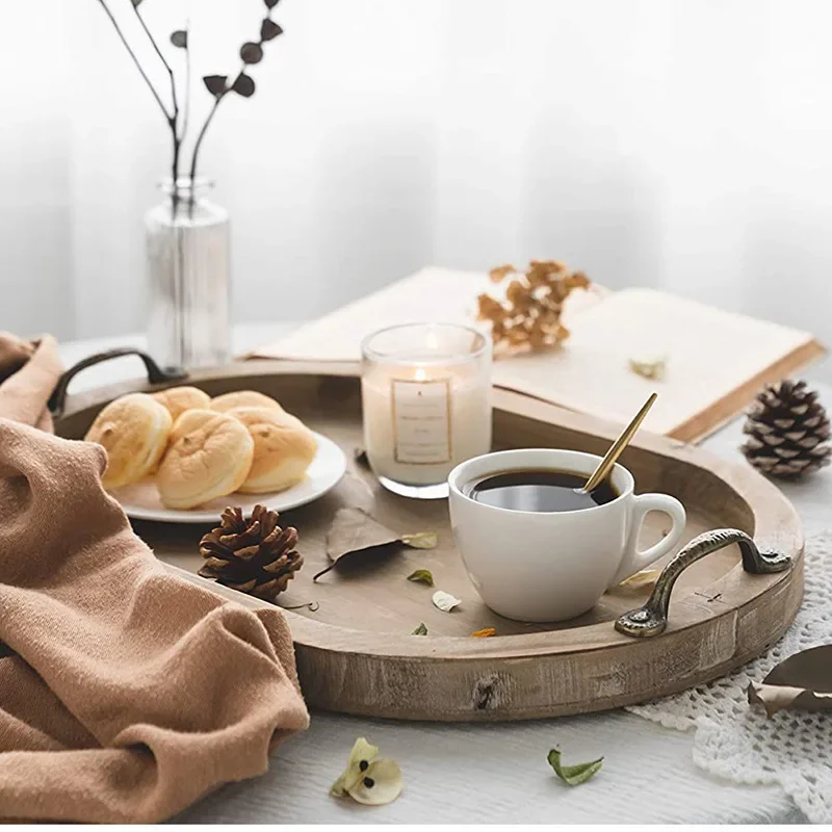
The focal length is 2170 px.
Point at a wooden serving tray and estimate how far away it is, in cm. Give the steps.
Pixel: (519, 657)
Endpoints: (56, 429), (789, 621)
Apparent span = sqrt((789 - 56)^2 + (621 - 429)^2) = 758 px
True span ≈ 37.4 cm
Depth = focal length * true span / apparent span = 2170 * 37.4 / 758 = 107.1 cm
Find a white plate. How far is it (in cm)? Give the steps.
Pixel: (210, 511)
Endpoints: (125, 513), (343, 473)
Apparent span = sqrt((343 - 125)^2 + (513 - 473)^2) = 222 px
True span ≈ 12.4 cm
Depth = focal length * true span / apparent span = 2170 * 12.4 / 222 = 121.2 cm
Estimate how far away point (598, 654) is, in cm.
100.8
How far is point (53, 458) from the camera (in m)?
1.087
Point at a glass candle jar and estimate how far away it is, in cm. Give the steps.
Pixel: (425, 405)
Endpoints: (413, 496), (436, 323)
Apparent span = sqrt((436 - 413)^2 + (496 - 323)^2) = 175 px
True span ≈ 10.0 cm
Depth = focal length * true span / apparent span = 2170 * 10.0 / 175 = 124.0 cm
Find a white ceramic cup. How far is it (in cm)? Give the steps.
Pixel: (552, 540)
Endpoints: (455, 538), (679, 538)
Apparent span = 679 - 455 = 224 px
True span ≈ 11.1 cm
Depth = focal length * true span / apparent span = 2170 * 11.1 / 224 = 107.5 cm
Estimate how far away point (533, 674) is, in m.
1.003
